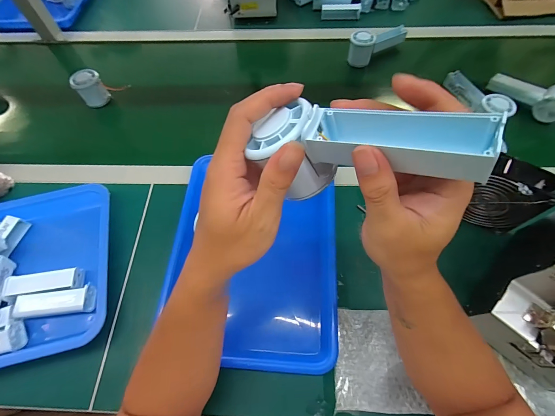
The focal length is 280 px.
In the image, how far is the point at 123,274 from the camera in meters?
0.45

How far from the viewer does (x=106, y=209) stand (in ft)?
1.54

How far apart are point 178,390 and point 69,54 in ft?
3.21

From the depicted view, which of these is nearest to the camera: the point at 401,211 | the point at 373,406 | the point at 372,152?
the point at 372,152

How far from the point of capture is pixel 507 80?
2.004ft

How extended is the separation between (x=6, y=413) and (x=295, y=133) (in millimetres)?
540

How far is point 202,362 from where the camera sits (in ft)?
0.95

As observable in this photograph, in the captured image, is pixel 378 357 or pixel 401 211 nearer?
pixel 401 211

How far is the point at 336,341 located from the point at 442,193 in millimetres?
274

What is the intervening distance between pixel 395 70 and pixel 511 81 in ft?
0.85

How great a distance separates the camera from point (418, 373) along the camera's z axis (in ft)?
0.97

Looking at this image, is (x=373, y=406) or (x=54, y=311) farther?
(x=54, y=311)

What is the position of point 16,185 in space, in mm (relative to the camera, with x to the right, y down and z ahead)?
(-499, -43, 540)

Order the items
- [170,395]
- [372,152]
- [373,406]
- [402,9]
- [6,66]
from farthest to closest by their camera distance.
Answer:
[6,66] → [402,9] → [373,406] → [170,395] → [372,152]

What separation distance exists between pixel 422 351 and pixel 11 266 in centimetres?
58.5

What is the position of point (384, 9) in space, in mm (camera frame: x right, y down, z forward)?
(295, -550, 783)

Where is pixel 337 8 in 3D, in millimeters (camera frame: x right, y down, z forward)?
(161, -534, 757)

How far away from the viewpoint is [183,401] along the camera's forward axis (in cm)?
29.3

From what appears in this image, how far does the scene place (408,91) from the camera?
15.9 centimetres

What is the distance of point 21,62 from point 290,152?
2012 mm

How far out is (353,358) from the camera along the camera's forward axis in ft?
1.26

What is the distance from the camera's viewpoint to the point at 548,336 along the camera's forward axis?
0.31 meters

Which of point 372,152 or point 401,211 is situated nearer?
point 372,152
